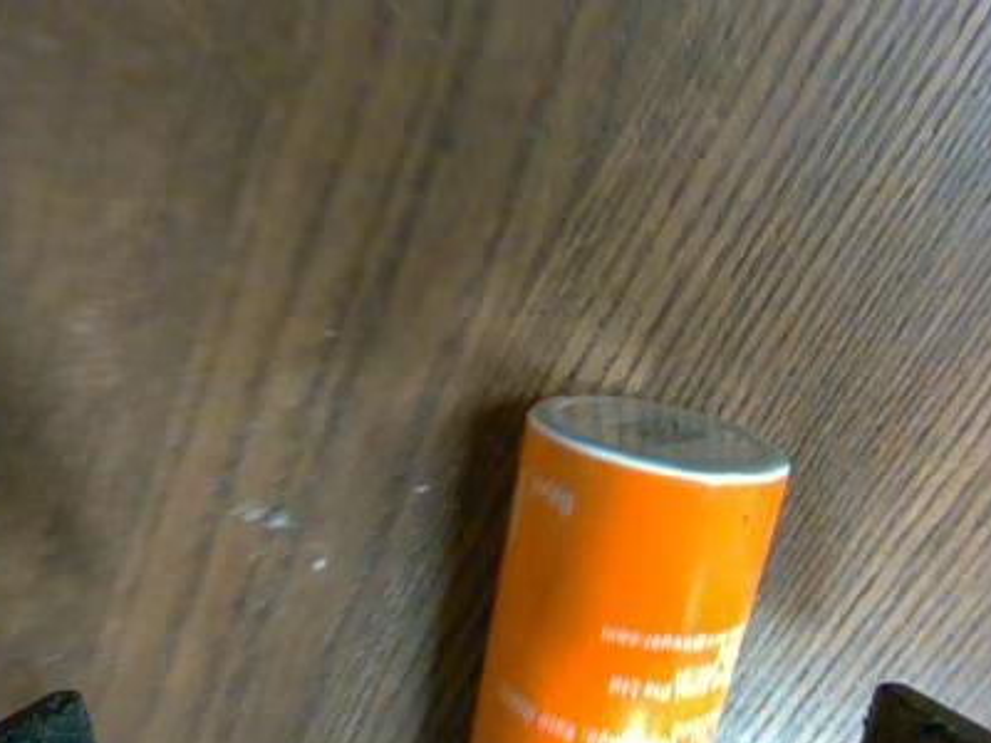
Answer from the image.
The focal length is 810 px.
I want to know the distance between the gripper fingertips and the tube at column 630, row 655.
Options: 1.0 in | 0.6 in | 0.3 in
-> 1.0 in
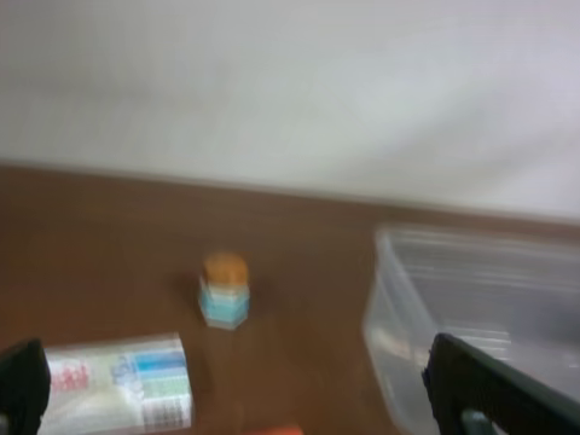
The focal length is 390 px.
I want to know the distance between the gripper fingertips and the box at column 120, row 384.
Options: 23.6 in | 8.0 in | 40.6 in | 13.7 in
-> 8.0 in
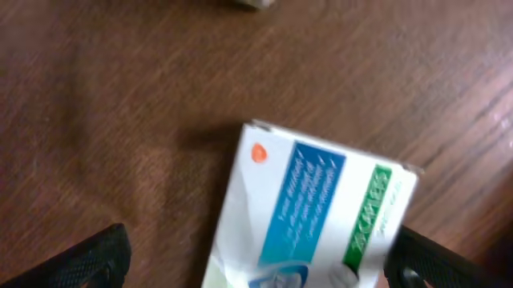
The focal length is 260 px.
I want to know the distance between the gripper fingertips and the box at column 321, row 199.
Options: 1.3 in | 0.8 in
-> 1.3 in
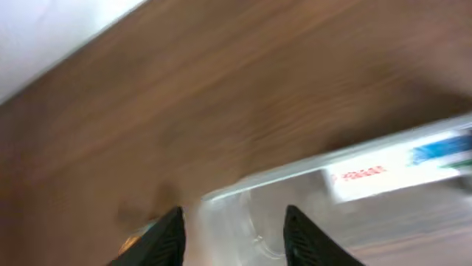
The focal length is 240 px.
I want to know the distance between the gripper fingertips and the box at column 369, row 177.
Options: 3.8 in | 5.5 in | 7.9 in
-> 7.9 in
